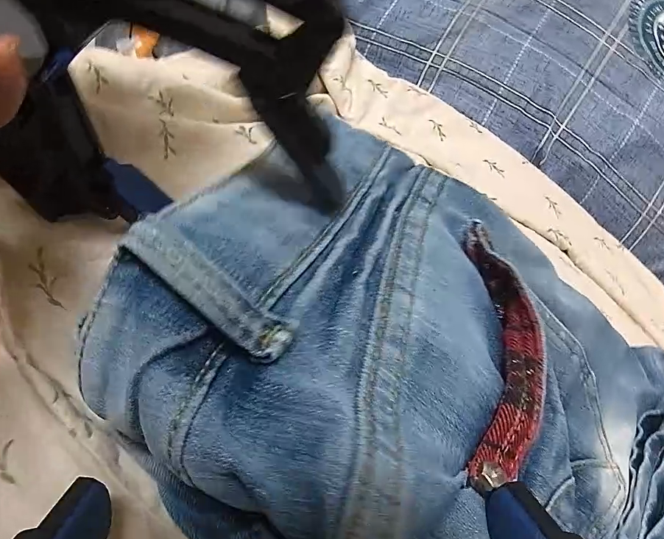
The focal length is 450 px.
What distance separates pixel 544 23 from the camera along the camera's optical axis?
0.455 metres

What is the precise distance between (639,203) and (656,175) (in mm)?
47

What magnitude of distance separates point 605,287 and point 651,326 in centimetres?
7.3

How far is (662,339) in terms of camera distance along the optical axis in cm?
35.9

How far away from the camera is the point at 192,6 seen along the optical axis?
9.1 centimetres

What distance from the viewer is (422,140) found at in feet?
1.356

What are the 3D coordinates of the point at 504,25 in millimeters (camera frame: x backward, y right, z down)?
(-469, 213, -307)

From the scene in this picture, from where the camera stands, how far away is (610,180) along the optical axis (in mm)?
464

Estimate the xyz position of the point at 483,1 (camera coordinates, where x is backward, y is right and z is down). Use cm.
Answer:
(-46.8, 19.0, -34.0)

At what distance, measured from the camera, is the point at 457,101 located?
0.494m

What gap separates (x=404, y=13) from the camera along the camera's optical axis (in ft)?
1.610

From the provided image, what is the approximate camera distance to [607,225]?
0.468 metres

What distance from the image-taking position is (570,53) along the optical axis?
454 millimetres

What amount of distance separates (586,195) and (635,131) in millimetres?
115

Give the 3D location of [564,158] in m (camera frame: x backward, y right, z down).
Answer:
(-0.476, 0.274, -0.141)
